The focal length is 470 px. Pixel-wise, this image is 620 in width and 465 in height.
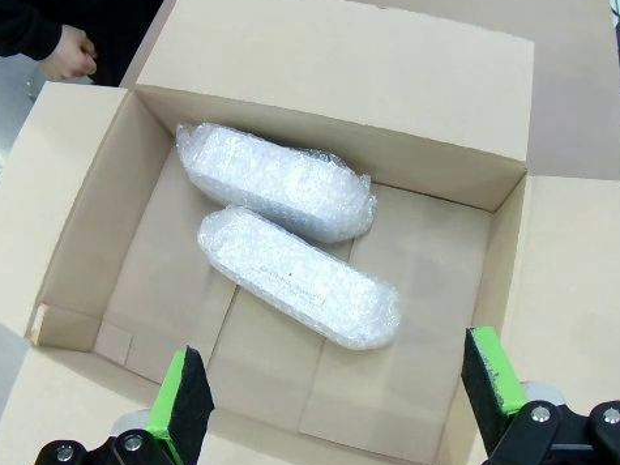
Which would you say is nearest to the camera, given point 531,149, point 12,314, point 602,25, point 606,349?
point 606,349

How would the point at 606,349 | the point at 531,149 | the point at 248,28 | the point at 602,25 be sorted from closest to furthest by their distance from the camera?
the point at 606,349 → the point at 248,28 → the point at 531,149 → the point at 602,25

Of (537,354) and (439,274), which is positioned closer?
(537,354)

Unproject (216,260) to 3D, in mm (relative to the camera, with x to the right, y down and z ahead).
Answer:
(-75, 23, 372)

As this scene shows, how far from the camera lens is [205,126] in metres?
0.407

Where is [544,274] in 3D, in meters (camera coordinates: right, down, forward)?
(0.170, 0.032, 0.313)

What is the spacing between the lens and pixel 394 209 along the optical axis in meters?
0.444

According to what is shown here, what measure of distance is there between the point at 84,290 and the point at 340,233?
9.51 inches

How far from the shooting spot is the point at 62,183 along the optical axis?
0.375 meters

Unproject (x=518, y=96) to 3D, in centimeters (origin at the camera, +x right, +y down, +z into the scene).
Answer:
(17.1, -11.0, 34.9)

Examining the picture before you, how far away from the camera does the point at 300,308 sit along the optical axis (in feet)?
1.152

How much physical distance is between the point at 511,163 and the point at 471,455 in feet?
0.719

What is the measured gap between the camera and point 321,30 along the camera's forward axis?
1.261 ft

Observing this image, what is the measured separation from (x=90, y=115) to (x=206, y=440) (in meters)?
0.297

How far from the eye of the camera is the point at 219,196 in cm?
41.1

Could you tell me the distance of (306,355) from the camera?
413 mm

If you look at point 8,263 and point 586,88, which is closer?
point 8,263

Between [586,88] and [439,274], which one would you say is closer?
[439,274]

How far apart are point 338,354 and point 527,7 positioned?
47.5 centimetres

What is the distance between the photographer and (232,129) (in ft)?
1.311

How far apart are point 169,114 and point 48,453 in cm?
39.1

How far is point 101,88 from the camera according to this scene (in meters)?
0.401

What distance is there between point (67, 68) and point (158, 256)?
429 mm
